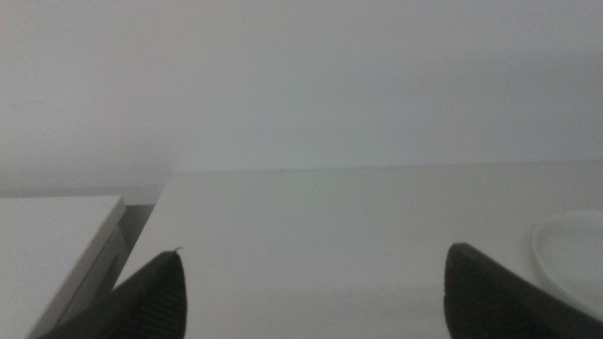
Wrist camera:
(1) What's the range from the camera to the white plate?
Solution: About 48cm
